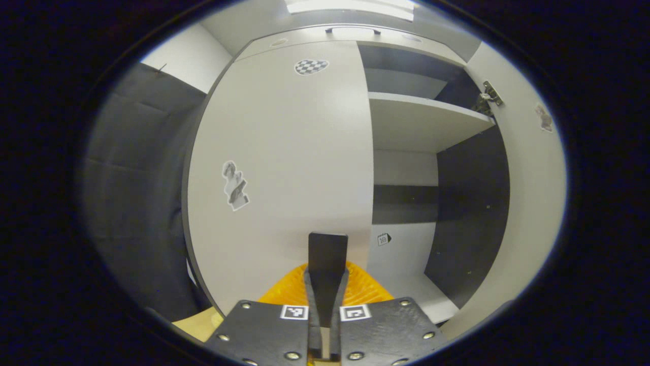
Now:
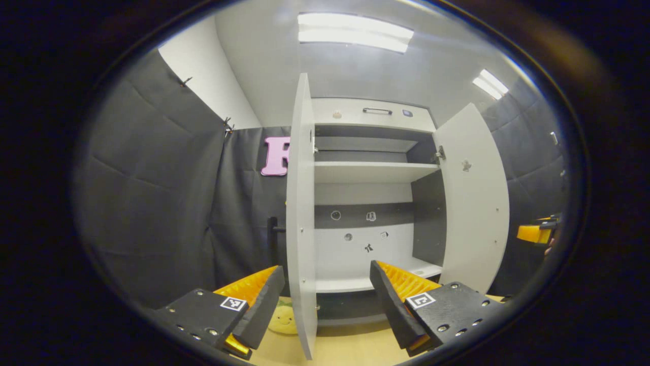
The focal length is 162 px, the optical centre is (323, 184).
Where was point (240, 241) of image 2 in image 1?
hidden
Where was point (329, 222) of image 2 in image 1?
hidden
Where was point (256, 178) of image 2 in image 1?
hidden
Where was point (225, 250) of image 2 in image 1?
hidden
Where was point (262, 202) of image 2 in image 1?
hidden
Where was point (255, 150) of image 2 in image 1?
hidden
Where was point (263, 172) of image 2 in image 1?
hidden
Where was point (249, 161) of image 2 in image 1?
hidden
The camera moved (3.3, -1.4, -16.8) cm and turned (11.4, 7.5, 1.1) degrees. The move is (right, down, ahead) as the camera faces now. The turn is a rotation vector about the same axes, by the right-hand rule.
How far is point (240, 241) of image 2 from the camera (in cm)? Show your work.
Same point in image 1: hidden, so can't triangulate
Depth ≈ 79.2 cm
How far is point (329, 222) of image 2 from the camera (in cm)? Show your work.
Same point in image 1: hidden, so can't triangulate
Depth ≈ 62.8 cm
